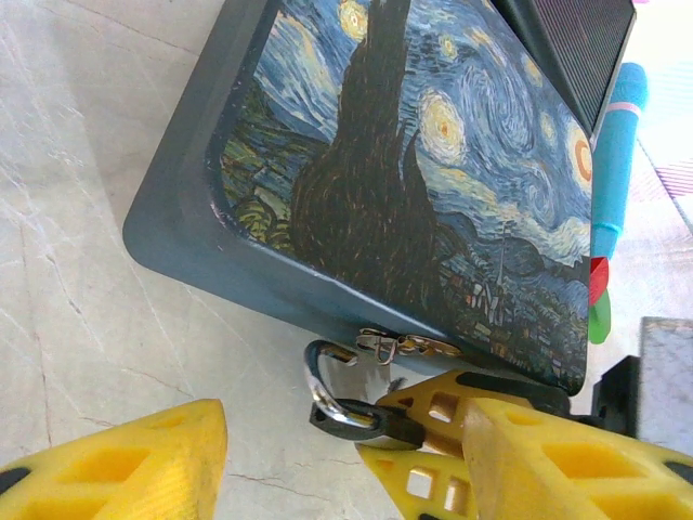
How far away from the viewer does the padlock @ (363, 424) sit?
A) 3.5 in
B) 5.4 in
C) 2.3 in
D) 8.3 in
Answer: B)
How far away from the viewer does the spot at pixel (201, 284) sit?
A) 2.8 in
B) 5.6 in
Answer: B)
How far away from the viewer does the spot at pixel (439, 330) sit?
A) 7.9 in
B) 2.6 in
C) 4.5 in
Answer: C)
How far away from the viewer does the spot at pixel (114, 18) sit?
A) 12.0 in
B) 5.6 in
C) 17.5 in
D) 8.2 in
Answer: B)
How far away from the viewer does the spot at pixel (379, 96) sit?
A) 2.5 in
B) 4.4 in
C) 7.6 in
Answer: B)
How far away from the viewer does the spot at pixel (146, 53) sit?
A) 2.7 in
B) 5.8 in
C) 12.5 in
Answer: B)
